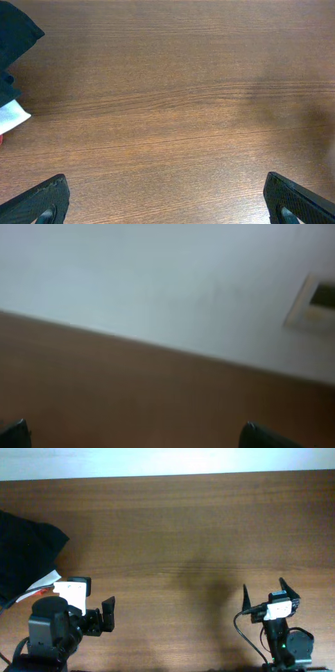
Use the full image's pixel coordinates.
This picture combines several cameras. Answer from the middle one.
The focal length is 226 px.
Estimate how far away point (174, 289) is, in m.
0.59
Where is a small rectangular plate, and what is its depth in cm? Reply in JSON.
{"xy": [323, 296], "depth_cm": 55.8}
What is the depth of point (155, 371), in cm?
52.2
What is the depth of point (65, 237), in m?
0.56
